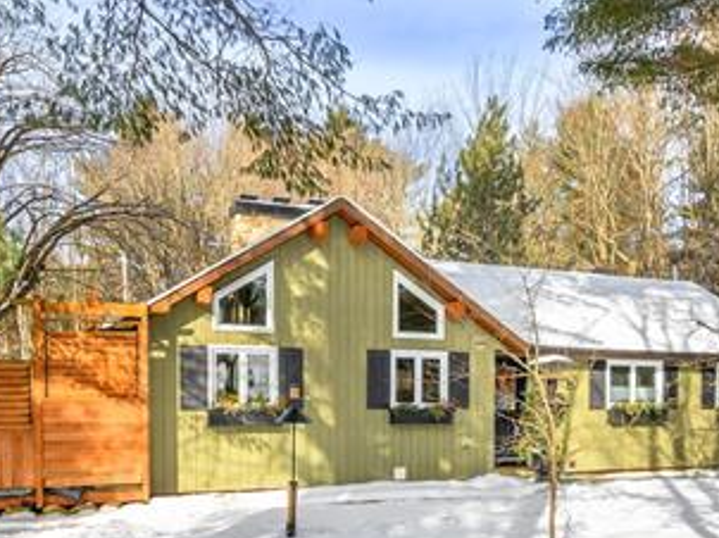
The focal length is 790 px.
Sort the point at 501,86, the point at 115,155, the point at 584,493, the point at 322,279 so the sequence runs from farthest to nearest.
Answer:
1. the point at 501,86
2. the point at 115,155
3. the point at 322,279
4. the point at 584,493

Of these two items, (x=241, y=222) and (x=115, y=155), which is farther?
(x=115, y=155)

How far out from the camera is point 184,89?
7.24 m

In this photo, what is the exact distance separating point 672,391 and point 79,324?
409 inches

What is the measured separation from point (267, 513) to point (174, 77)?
17.1 feet

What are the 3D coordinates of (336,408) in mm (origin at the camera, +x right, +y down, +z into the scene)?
(-292, 2180, 12525)

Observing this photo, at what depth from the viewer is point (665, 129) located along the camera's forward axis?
22558mm

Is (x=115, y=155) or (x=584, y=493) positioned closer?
(x=584, y=493)

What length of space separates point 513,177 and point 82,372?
15853mm

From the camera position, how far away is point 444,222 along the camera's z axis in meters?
24.8

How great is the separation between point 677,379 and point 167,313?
370 inches

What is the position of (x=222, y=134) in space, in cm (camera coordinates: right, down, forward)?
(-372, -380, 2391)

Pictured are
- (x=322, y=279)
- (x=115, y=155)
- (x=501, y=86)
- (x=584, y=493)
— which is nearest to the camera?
(x=584, y=493)

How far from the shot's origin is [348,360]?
1267 centimetres

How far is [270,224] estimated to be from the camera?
47.9 feet

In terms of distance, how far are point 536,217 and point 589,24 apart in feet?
45.6

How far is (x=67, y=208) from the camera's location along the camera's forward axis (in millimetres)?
13135

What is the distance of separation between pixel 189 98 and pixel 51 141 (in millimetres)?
7054

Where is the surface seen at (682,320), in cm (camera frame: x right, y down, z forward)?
(672, 106, 1563)

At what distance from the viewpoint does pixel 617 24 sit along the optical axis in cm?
1138

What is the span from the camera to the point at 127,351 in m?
11.5

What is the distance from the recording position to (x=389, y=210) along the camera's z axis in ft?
86.6

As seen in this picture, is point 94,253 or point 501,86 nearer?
point 94,253
